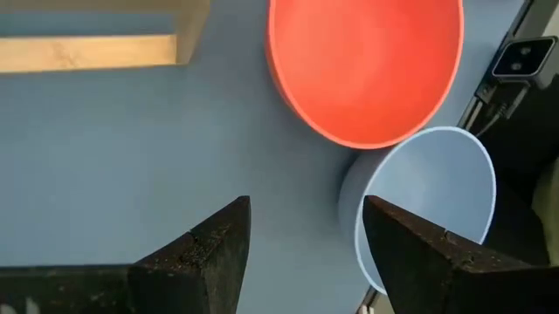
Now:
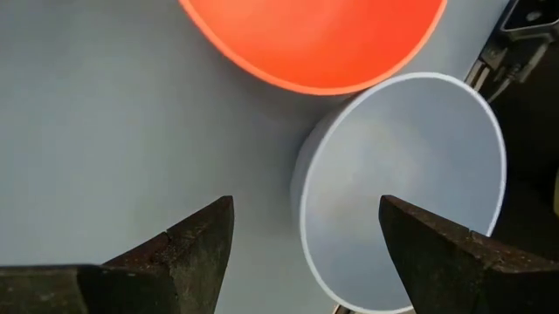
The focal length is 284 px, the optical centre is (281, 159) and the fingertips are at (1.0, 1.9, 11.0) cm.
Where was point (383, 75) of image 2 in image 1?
[408, 133]
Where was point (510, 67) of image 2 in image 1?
[499, 105]
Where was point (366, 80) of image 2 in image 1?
[396, 138]
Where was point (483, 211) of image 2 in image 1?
[479, 218]
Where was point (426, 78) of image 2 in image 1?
[441, 130]
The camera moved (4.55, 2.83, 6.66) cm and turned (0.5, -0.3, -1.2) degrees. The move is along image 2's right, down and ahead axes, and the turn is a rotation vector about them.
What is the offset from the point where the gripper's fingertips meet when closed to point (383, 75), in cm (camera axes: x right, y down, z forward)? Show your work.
In image 1: (408, 133)
Lens distortion: small
Corrected for the turn = (408, 133) rotated by (-0.5, 0.3, 1.2) degrees = (410, 138)
Parallax in y = 138 - 75 = 63 px
Pixels from centre = 138 - 159 = -21 px
Depth = (focal length * move down - pixels from centre * move ahead) / parallax = (284 * 2.83 - (-21) * 6.66) / 63 = (803.72 - (-139.86)) / 63 = 943.58 / 63 = 15.0 cm
Right of the camera = (x - centre x) * depth / focal length = (383 - 281) * 15.0 / 284 = 5.4 cm
Down from the camera = (y - centre y) * depth / focal length = (75 - 159) * 15.0 / 284 = -4.4 cm
From the fingertips = (right, down, depth) - fingertips = (5.4, -4.4, 15.0) - (1.0, 1.9, 11.0) = (4.4, -6.3, 4.0) cm
Between the fingers? no
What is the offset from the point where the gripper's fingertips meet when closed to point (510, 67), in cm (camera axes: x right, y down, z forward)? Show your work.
In image 1: (499, 105)
Lens distortion: small
Corrected for the turn = (499, 105) rotated by (-0.5, 0.3, 1.2) degrees = (502, 112)
Parallax in y = 112 - 67 = 45 px
Pixels from centre = 112 - 159 = -47 px
Depth = (focal length * move down - pixels from centre * move ahead) / parallax = (284 * 2.83 - (-47) * 6.66) / 45 = (803.72 - (-313.02)) / 45 = 1116.74 / 45 = 24.8 cm
Right of the camera: about 20.3 cm
Down from the camera: about -8.2 cm
From the fingertips = (right, down, depth) - fingertips = (20.3, -8.2, 24.8) - (1.0, 1.9, 11.0) = (19.3, -10.1, 13.8) cm
Between the fingers? no
